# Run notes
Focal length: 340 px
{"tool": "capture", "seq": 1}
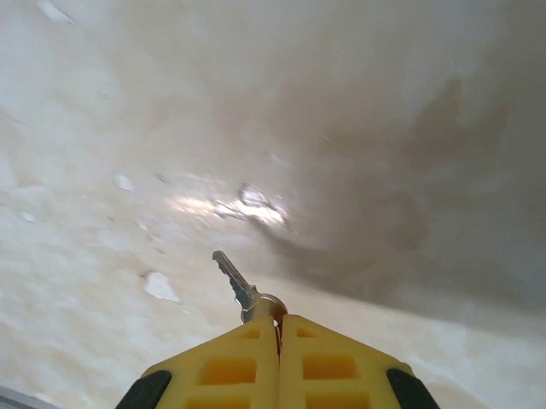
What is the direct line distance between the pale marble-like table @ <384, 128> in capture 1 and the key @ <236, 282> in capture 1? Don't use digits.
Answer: seven centimetres
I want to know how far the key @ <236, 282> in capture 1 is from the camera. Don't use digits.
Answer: eleven centimetres
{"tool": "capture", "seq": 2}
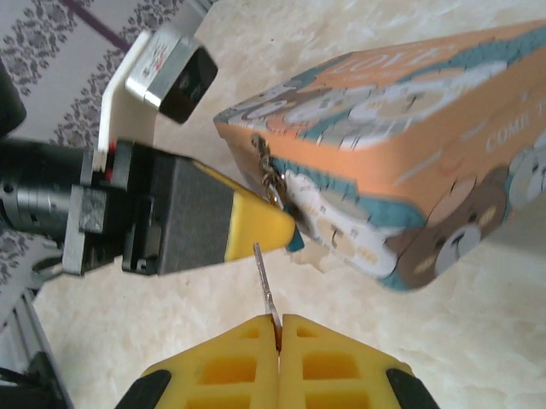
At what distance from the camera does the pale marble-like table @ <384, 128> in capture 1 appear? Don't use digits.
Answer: eight centimetres
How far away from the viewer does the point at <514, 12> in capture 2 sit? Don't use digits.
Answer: twenty-seven centimetres
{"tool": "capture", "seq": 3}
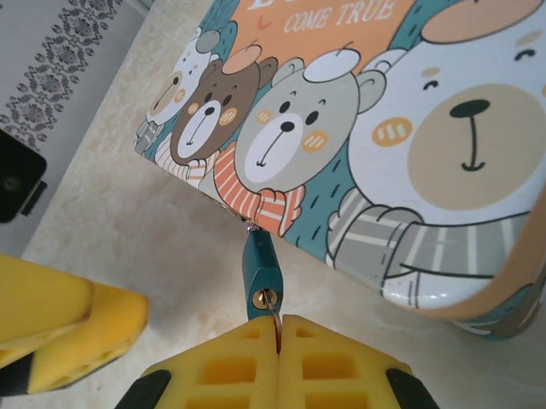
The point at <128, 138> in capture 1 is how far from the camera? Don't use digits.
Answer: eleven centimetres
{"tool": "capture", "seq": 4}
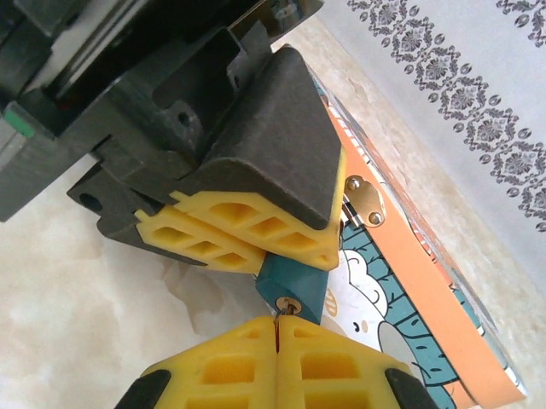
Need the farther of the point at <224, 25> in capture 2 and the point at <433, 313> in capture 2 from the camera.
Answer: the point at <224, 25> in capture 2
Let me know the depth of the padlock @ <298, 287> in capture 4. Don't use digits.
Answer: ten centimetres
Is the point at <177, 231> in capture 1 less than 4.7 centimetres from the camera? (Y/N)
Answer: N
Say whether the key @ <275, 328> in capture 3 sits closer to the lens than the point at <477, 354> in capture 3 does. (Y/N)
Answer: Y
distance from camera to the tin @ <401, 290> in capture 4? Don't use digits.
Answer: thirteen centimetres
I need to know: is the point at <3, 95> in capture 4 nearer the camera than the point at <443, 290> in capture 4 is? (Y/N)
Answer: Y
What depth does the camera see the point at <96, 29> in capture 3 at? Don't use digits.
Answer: sixty-one centimetres
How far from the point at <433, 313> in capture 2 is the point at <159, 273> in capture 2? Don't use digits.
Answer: seventeen centimetres
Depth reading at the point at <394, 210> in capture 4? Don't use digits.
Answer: thirteen centimetres
